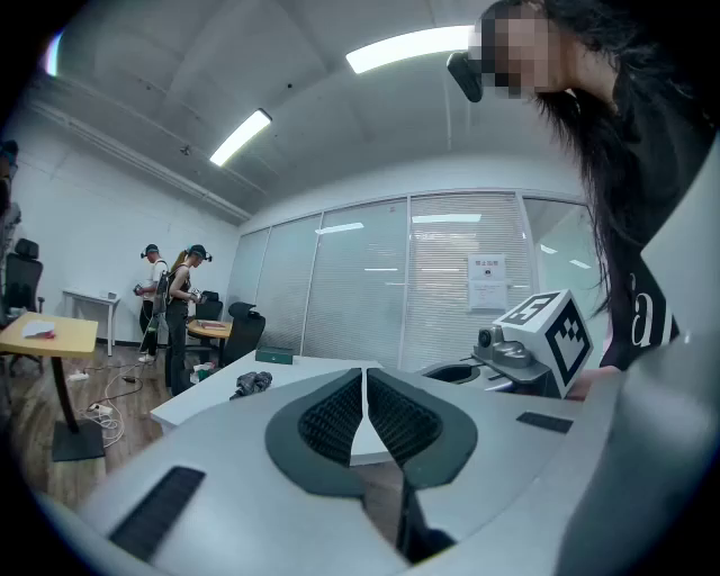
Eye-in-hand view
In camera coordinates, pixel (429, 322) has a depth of 4 feet.
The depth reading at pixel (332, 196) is 7 feet.
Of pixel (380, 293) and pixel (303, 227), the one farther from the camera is pixel (303, 227).
